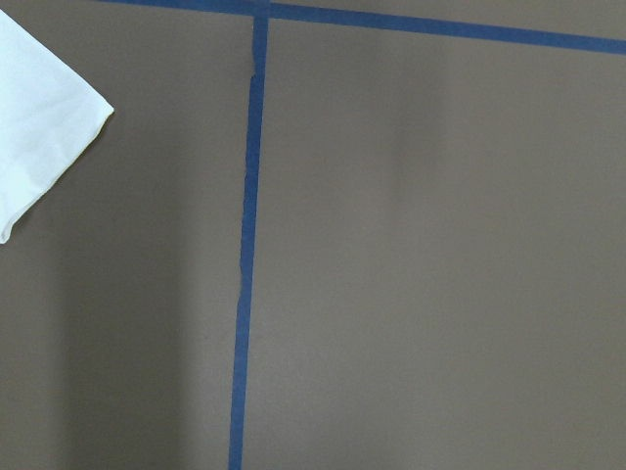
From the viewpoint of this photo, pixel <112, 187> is 31.2 cm away.
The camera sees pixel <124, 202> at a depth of 31.3 cm.
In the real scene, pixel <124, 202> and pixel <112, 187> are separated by 1.3 cm, point to point.
